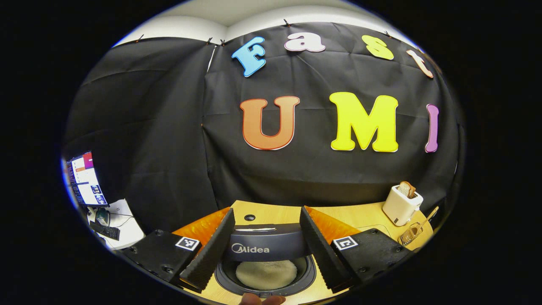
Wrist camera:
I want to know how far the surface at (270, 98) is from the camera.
approx. 59.8cm

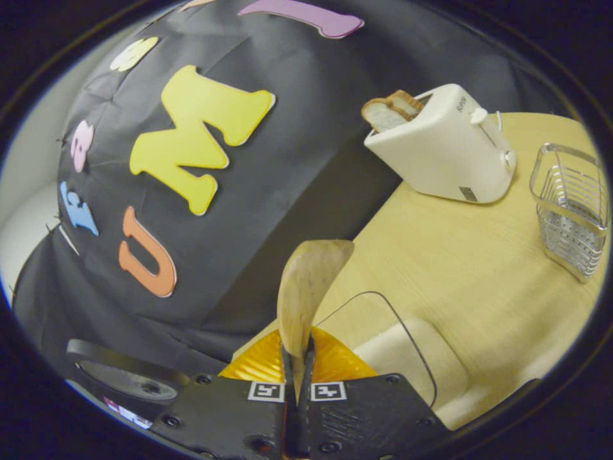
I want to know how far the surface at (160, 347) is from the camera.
approx. 67.4cm

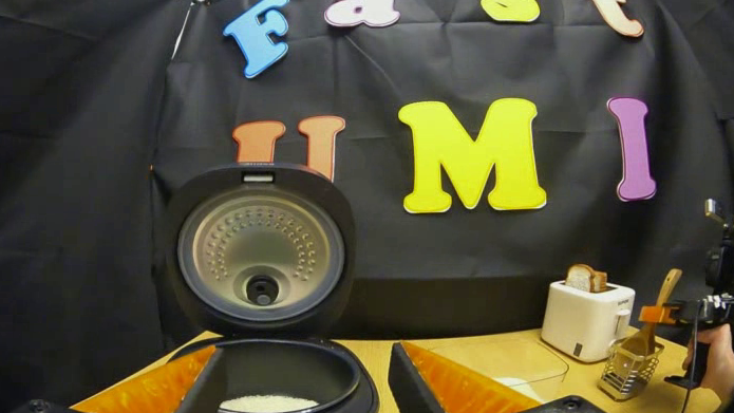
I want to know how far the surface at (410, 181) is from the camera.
approx. 75.2cm

